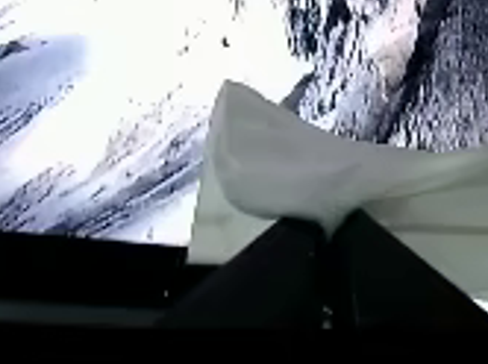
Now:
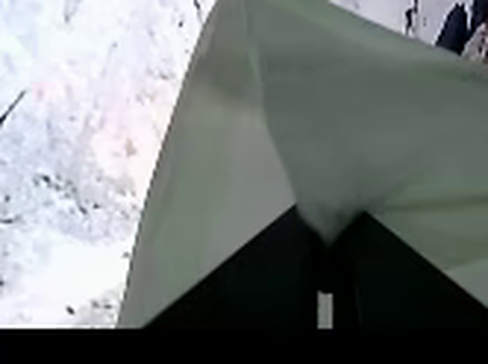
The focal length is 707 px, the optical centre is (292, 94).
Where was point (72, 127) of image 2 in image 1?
out of view
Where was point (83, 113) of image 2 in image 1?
out of view
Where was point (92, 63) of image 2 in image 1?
out of view
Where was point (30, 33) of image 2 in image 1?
out of view
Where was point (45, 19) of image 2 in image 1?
out of view
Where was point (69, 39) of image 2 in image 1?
out of view
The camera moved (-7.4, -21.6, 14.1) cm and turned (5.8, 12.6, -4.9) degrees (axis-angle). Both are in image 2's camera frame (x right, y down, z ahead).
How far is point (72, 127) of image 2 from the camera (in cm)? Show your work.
In image 1: out of view, so can't triangulate
Depth by eye: about 26.6 cm
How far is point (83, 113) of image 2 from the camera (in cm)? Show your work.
In image 1: out of view, so can't triangulate
Depth by eye: about 26.7 cm
